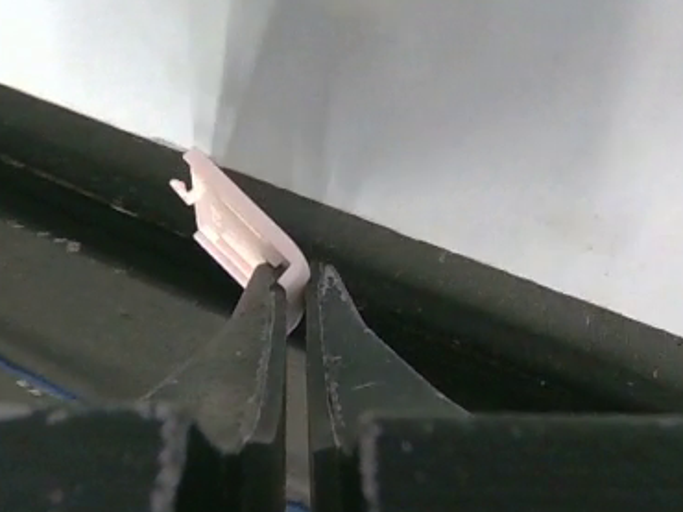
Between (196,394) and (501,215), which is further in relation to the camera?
(501,215)

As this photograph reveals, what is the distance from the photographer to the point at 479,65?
0.449ft

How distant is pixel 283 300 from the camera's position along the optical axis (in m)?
0.123

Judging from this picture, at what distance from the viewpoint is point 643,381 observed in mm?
162

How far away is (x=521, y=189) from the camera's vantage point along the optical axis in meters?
0.147

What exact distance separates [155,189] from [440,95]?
91mm

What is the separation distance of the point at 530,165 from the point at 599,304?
1.32 inches

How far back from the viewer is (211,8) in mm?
151

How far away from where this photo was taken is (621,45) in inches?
4.96

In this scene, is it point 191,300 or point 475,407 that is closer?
point 475,407

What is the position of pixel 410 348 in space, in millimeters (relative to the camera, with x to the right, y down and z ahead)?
(17, 23, 183)

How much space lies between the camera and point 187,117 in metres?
0.168

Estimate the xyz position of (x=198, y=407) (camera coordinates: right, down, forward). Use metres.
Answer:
(-0.016, 0.016, 0.080)

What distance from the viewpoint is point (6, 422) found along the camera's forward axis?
0.035 metres

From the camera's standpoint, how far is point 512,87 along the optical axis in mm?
137

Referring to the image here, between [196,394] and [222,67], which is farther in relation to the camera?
[222,67]

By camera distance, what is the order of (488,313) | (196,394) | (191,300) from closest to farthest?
(196,394)
(488,313)
(191,300)

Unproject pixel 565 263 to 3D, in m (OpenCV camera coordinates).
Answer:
(0.046, 0.001, 0.151)

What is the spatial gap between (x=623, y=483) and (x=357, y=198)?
0.130 m

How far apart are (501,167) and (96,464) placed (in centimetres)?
12.4

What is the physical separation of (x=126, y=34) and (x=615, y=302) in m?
0.123

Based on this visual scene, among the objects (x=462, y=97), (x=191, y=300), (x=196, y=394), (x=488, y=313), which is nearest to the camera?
(x=196, y=394)

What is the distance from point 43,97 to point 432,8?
10.6 centimetres
